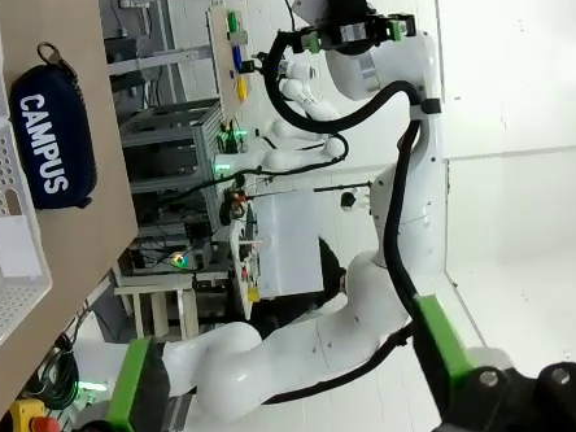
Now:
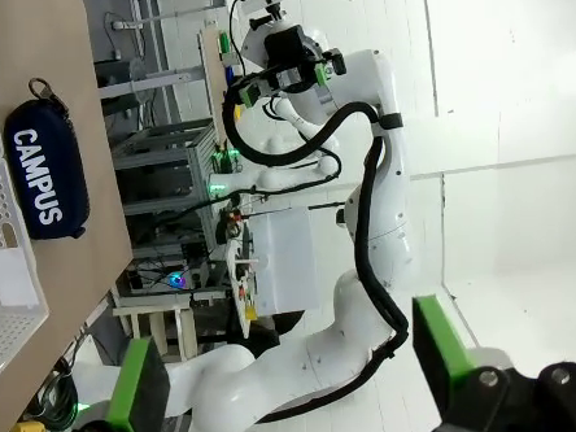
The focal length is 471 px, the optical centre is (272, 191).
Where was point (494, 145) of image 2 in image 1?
[500, 134]
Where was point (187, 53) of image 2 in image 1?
[193, 33]
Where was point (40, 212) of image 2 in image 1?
[46, 180]
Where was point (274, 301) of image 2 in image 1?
[277, 283]
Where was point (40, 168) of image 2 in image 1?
[47, 135]
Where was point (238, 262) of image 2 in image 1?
[241, 243]
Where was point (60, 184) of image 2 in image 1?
[66, 152]
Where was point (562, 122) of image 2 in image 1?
[568, 113]
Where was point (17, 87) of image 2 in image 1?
[25, 52]
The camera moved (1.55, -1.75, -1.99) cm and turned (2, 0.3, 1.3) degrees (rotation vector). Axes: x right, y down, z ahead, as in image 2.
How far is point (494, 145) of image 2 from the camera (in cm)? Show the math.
Same point in image 1: (500, 134)
Lens distortion: too large to triangulate
Estimated depth: about 427.4 cm
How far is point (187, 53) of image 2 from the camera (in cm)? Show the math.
Same point in image 1: (193, 33)
Lens distortion: too large to triangulate
Estimated depth: about 411.4 cm
